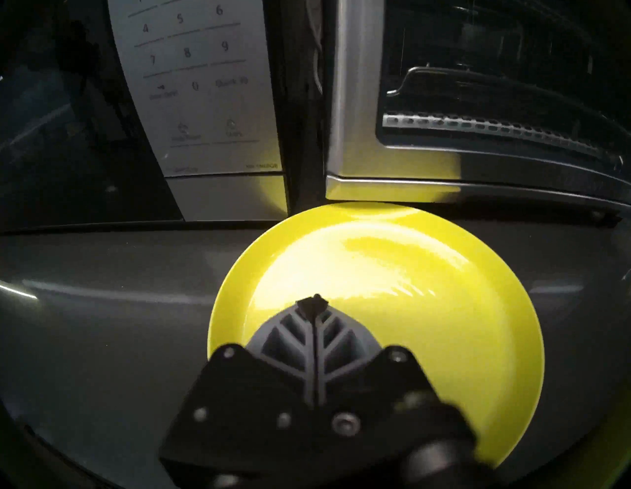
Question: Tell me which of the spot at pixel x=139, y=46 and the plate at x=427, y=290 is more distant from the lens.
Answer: Between the spot at pixel x=139, y=46 and the plate at x=427, y=290, the object deeper in the scene is the plate at x=427, y=290.

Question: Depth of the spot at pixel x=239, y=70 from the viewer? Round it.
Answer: The spot at pixel x=239, y=70 lies at roughly 0.11 m from the camera.

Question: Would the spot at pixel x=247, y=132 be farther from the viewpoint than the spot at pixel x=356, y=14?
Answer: Yes

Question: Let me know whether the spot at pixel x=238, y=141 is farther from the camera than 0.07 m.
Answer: Yes

